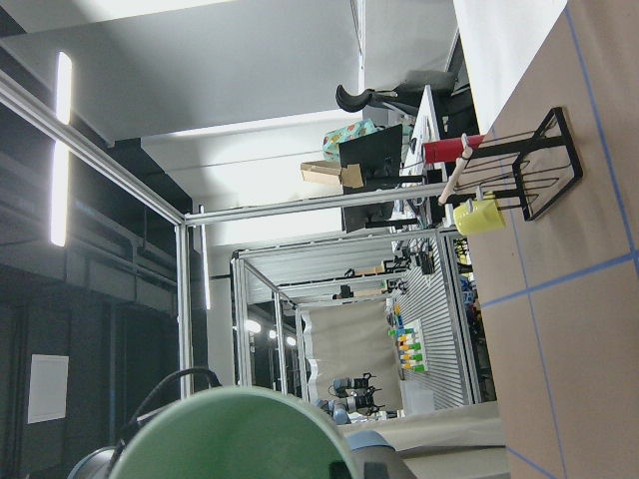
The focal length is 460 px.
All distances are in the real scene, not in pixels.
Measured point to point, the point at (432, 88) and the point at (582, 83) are 2.050 metres apart.
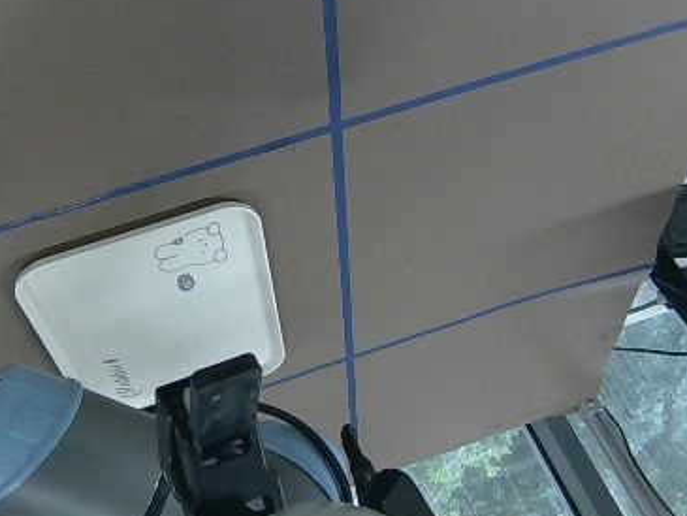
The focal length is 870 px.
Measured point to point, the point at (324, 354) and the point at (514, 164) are 0.321 metres apart.
